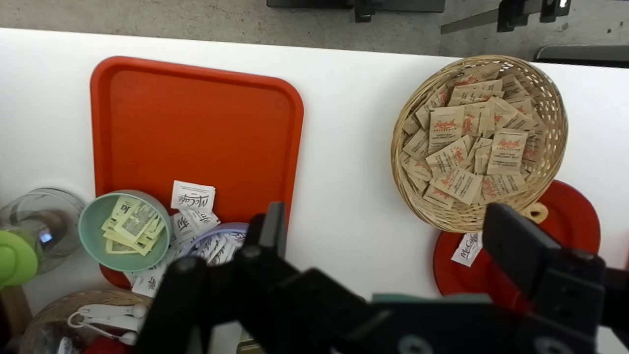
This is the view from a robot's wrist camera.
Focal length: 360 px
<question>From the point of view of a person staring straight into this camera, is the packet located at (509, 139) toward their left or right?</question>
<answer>left</answer>
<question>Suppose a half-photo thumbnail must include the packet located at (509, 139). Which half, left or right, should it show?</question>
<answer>right</answer>
